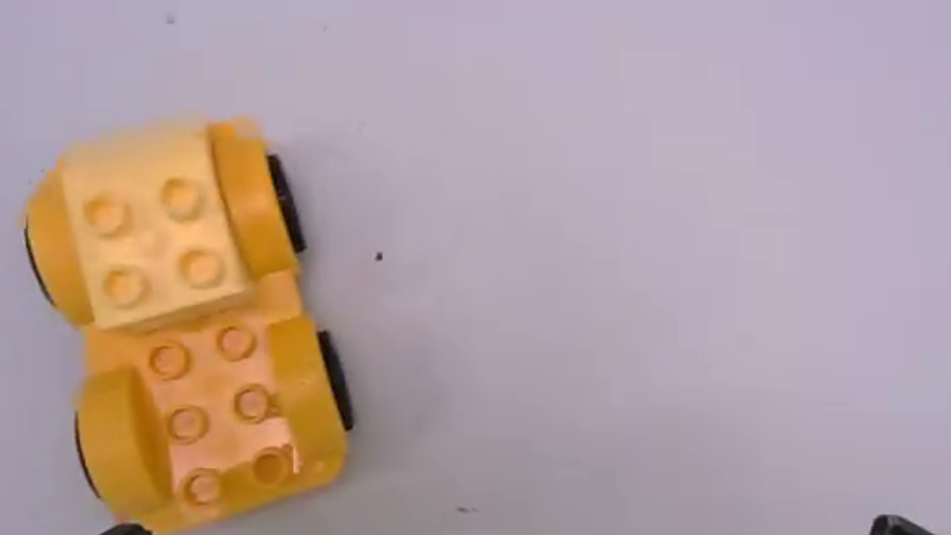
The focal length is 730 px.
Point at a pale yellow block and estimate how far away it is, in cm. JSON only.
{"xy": [156, 249], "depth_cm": 15.8}
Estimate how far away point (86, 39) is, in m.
0.200
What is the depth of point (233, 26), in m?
0.207
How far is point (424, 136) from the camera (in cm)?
21.2
